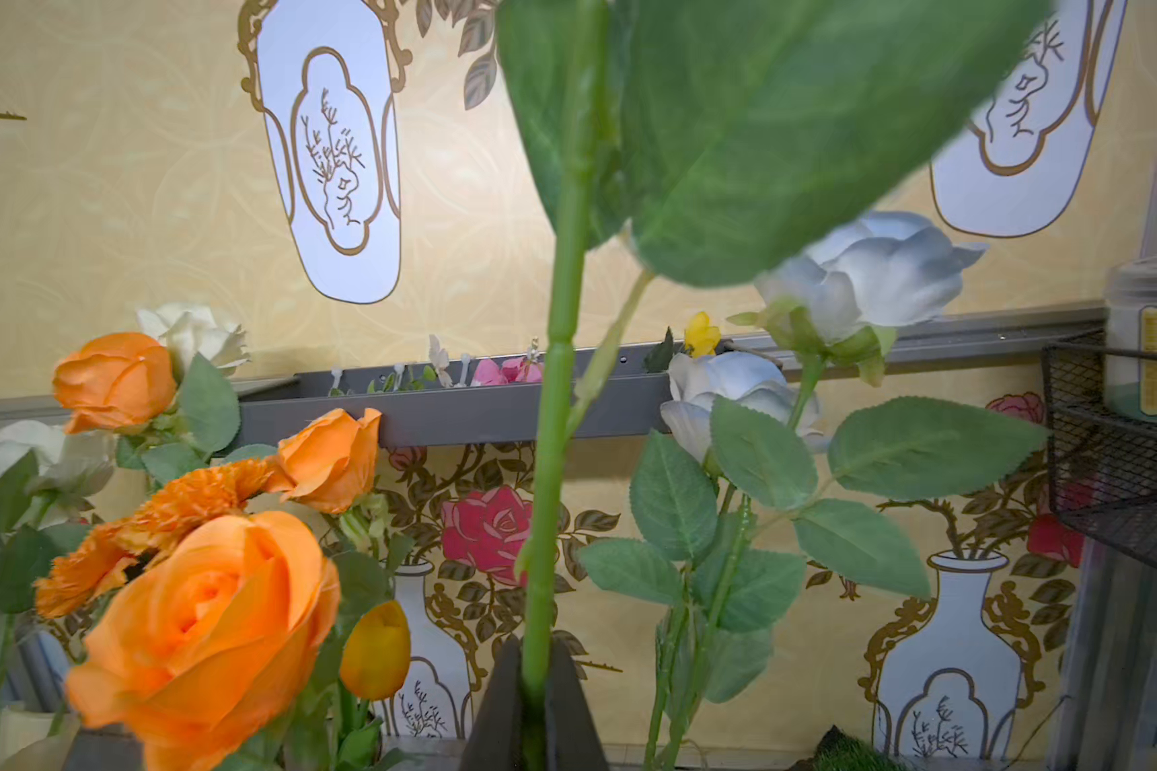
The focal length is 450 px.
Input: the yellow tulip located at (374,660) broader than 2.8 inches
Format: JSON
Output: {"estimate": false}
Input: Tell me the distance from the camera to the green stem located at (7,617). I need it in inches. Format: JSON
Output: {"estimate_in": 13.5}
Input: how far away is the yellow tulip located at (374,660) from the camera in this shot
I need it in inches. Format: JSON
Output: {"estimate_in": 8.8}
